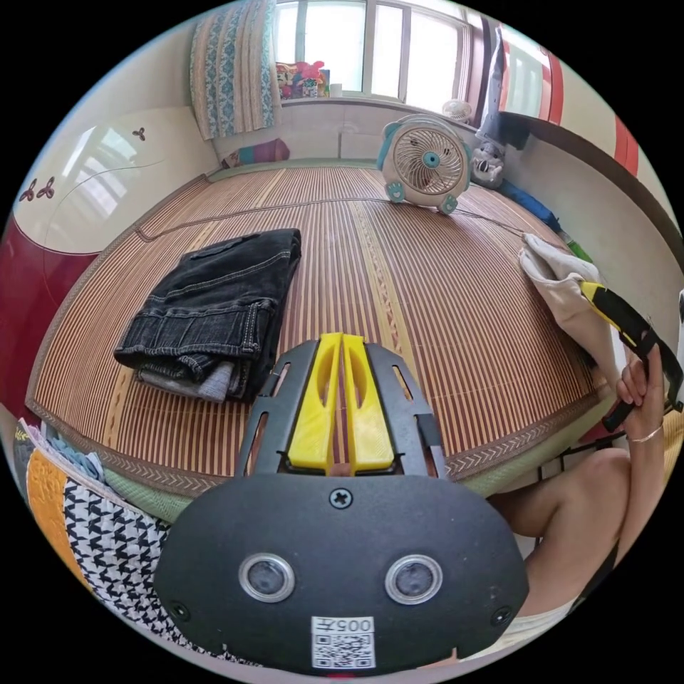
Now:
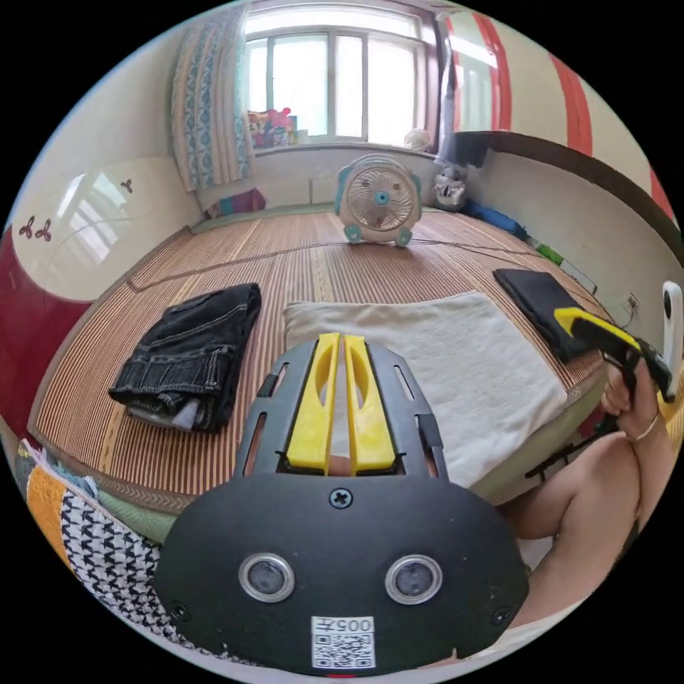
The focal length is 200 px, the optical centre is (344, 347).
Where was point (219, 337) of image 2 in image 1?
[255, 288]
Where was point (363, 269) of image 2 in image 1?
[410, 231]
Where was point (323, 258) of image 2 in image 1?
[364, 213]
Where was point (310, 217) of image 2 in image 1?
[341, 171]
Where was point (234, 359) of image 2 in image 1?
[275, 315]
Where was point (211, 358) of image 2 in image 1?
[248, 312]
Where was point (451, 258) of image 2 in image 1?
[494, 236]
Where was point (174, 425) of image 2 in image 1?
[201, 394]
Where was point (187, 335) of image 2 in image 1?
[213, 285]
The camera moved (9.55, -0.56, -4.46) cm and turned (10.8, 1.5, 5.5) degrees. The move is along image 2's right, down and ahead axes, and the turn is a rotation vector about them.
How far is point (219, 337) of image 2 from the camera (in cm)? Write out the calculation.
Match in image 1: (255, 288)
Lens distortion: too large to triangulate
Depth ≈ 37.7 cm
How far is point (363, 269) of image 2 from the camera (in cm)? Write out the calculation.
Match in image 1: (410, 231)
Lens distortion: too large to triangulate
Depth ≈ 66.4 cm
